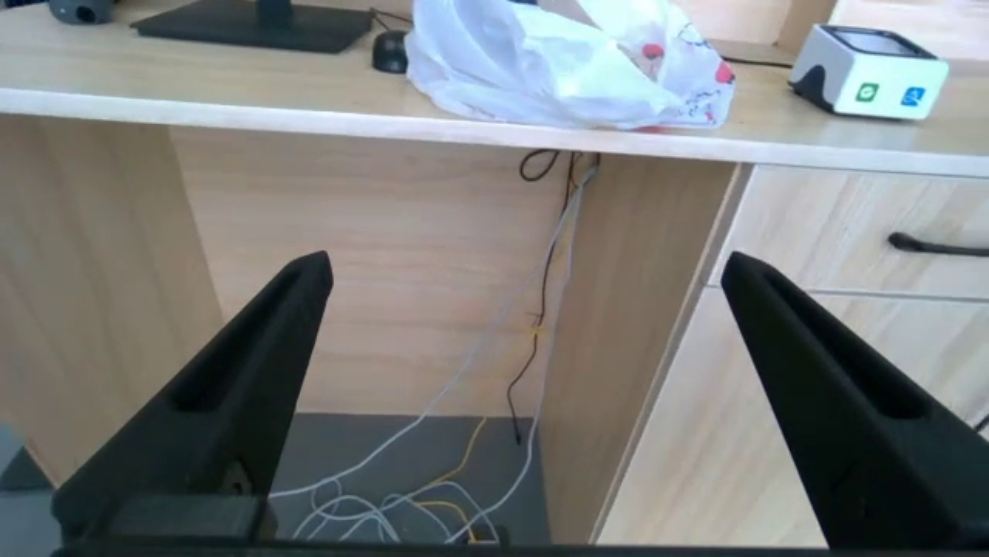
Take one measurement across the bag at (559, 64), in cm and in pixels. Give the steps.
True span ≈ 29.4 cm
Opposite edges: (410, 64), (727, 64)
Apparent span = 727 - 410 = 317 px
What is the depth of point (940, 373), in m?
0.606
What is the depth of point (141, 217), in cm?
81.2
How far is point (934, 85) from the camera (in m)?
0.485
